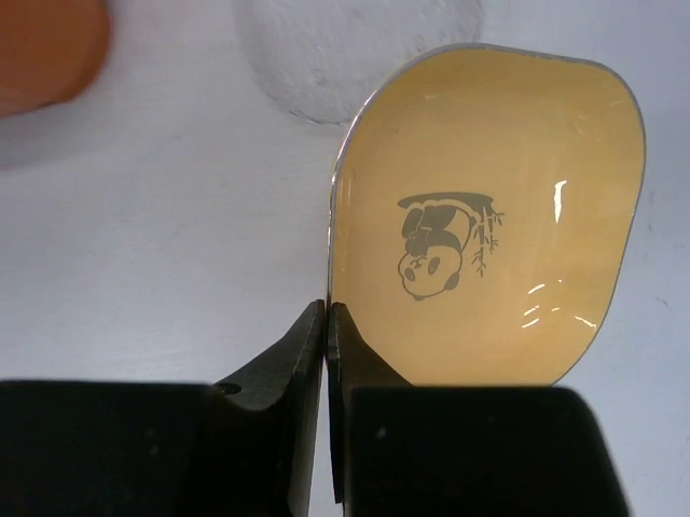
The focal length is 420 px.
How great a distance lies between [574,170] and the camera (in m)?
0.18

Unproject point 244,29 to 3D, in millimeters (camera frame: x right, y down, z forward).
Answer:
(-65, -151, 268)

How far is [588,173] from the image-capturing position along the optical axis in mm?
179

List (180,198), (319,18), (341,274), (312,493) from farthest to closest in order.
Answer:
(180,198), (319,18), (341,274), (312,493)

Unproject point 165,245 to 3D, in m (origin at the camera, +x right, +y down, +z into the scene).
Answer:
(-0.123, -0.014, 0.289)

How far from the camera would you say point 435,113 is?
16.0cm

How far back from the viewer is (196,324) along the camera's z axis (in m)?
0.29

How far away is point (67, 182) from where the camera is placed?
291mm

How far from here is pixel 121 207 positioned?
28.9 cm

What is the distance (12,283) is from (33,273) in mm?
20

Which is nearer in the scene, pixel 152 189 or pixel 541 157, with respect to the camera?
pixel 541 157

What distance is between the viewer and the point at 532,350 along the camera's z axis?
7.61 inches

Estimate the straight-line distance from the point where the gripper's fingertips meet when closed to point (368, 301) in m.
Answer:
0.03

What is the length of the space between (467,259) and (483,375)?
0.05 meters

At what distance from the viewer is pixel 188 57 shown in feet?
0.90

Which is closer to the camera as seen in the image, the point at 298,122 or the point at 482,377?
the point at 482,377

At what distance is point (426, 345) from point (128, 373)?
22.9 cm

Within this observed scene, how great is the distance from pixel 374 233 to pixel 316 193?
0.12 m

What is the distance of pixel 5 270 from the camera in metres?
0.30

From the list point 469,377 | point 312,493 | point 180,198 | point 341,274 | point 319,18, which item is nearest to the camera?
point 312,493

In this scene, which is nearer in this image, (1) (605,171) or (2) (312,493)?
(2) (312,493)

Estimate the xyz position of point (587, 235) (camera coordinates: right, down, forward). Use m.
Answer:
(0.107, -0.013, 0.186)

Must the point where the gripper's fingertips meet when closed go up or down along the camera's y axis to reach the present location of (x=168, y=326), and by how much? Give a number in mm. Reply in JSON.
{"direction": "down", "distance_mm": 27}

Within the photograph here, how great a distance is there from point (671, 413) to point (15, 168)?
46.9 centimetres

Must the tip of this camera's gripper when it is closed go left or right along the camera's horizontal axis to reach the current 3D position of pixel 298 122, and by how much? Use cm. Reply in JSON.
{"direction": "left", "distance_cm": 2.4}

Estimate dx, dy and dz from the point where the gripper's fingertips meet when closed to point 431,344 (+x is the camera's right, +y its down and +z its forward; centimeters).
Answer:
(4.4, 1.8, 3.5)

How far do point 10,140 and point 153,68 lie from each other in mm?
116
